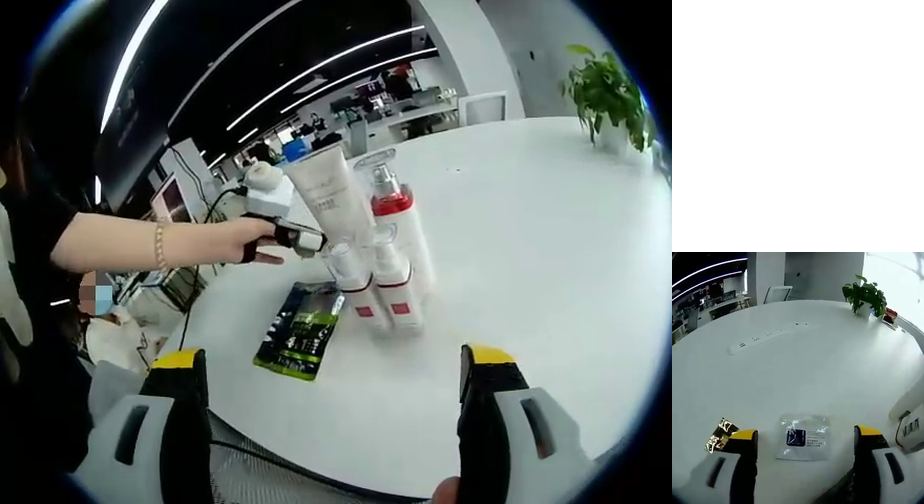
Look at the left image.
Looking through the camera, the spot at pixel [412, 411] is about 14.6 centimeters away.
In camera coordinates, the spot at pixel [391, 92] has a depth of 328.6 centimeters.
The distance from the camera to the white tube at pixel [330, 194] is 20.1 centimeters.
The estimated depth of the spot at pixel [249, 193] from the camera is 28.7 centimeters.
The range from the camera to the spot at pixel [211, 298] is 52.4 centimeters.
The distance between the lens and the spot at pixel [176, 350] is 39.4 centimeters.
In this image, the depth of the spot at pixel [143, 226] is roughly 21.5 centimeters.
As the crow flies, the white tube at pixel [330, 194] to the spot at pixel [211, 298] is 48.9 centimeters.
